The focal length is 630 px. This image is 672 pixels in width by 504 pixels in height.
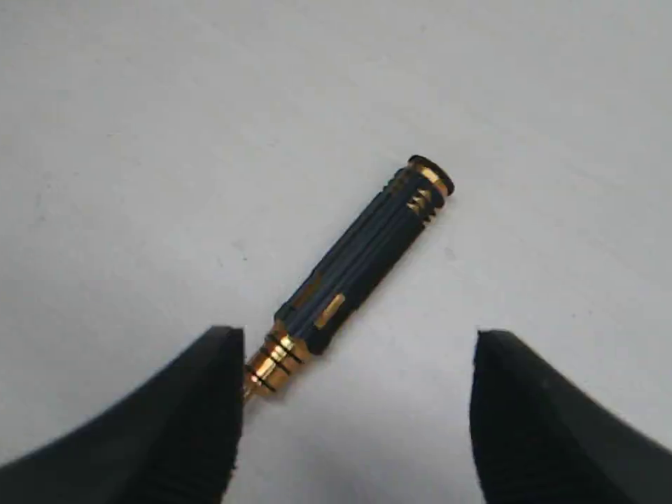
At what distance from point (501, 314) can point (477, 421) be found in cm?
8.8

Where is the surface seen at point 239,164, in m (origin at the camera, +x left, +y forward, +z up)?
(0.034, 0.222, 0.031)

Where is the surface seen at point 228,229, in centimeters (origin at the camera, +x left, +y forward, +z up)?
(3.7, 21.5, 0.8)

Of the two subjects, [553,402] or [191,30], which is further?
[191,30]

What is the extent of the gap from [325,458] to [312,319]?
4.2 centimetres

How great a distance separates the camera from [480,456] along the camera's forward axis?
11.4 cm

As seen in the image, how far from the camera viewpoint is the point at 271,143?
0.734 ft

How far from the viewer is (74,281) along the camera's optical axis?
0.213 meters

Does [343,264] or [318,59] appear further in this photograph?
[318,59]

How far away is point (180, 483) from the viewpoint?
0.083m

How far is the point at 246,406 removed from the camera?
197 millimetres

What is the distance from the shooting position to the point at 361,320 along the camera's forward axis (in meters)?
0.202

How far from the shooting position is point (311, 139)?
0.223 metres

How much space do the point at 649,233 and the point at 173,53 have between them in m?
0.181

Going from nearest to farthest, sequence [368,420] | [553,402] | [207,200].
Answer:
1. [553,402]
2. [368,420]
3. [207,200]

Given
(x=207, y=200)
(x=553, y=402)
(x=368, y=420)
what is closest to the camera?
(x=553, y=402)

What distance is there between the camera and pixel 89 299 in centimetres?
21.1

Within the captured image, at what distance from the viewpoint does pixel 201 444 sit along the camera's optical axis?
93 millimetres

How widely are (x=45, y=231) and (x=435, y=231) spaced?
0.134 meters

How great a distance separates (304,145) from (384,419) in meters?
0.098

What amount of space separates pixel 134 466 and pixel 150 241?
0.506 ft

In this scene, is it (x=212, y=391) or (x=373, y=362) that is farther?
(x=373, y=362)

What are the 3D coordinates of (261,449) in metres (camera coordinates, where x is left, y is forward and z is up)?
(0.023, 0.193, -0.060)
